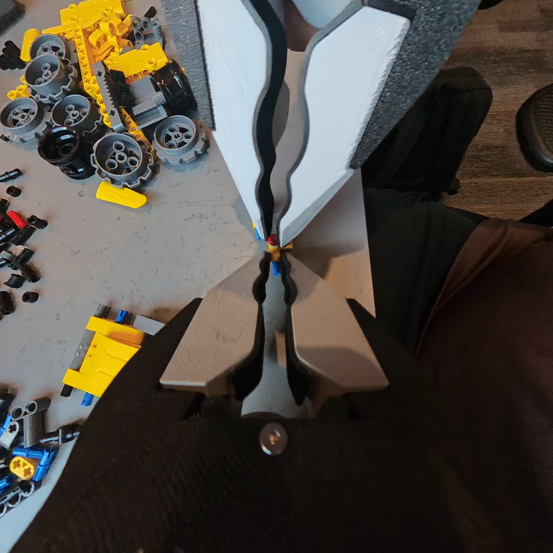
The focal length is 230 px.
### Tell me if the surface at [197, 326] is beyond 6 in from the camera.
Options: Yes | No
No

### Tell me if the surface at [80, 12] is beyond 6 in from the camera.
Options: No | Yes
Yes

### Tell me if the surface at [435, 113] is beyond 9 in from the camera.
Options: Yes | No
Yes

